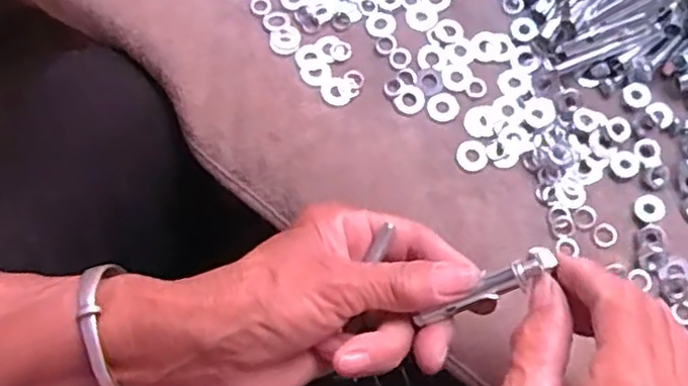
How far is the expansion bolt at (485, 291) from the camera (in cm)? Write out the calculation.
Edge pixels: (420, 326), (552, 251)
Physical size ≈ 6.4 cm
Size in pixels = √((552 - 420)² + (326 - 251)²) = 152 px
Focal length ≈ 680 px
Distance from the camera = focal length · physical size / size in pixels = 680 · 6.4 / 152 = 28.6 cm
